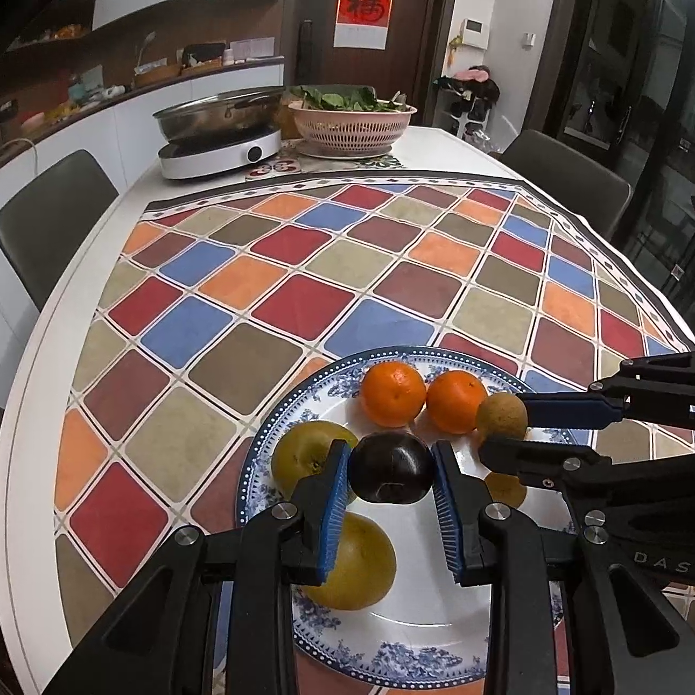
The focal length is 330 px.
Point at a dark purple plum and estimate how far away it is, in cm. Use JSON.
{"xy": [391, 468], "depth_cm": 10.3}
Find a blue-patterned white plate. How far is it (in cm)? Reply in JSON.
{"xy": [426, 608], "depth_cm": 14.2}
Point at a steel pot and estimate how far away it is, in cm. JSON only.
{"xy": [217, 117], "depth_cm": 36.7}
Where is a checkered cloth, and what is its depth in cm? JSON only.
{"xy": [314, 280], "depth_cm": 29.5}
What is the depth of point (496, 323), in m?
0.288
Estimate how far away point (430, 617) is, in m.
0.138
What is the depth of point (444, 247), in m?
0.358
